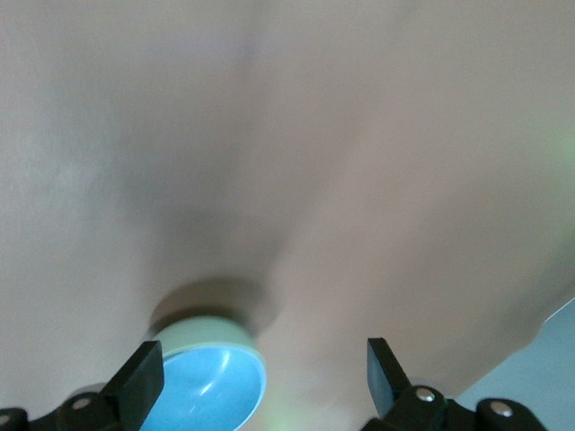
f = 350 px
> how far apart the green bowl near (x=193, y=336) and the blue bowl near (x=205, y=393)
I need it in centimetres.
11.7 centimetres.
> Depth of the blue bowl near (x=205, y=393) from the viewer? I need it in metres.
0.403 metres.
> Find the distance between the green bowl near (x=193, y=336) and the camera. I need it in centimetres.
33.2 centimetres.
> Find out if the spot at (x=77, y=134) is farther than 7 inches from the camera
Yes.
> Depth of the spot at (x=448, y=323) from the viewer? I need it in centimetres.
51.3 centimetres.
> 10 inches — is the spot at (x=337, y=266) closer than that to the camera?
No.
